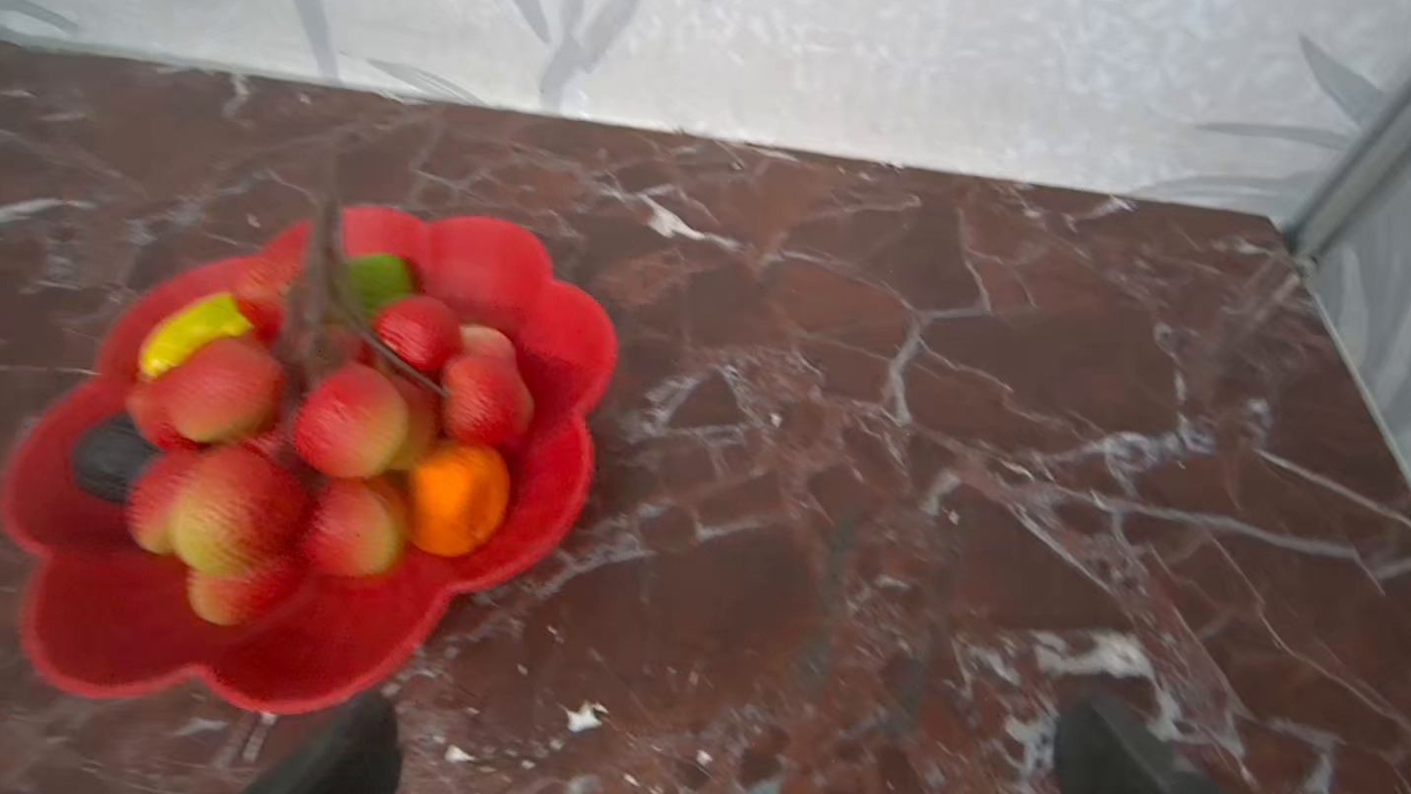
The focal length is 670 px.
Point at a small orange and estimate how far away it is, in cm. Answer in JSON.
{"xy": [456, 480], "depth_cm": 28.8}
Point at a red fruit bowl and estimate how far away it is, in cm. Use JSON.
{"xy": [113, 629], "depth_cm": 25.9}
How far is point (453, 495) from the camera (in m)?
0.287
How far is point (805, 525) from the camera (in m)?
0.335
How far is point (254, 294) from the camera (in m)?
0.338
